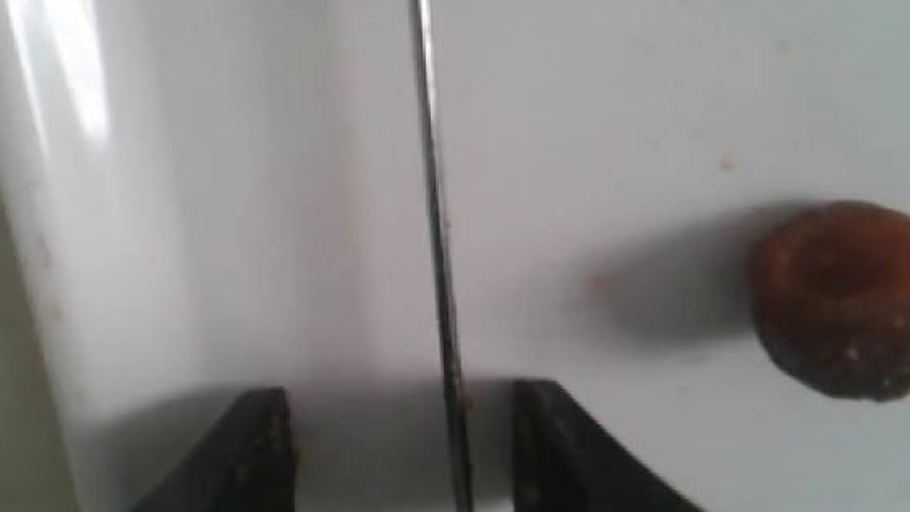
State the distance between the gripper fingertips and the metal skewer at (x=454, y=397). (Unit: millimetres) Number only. 11
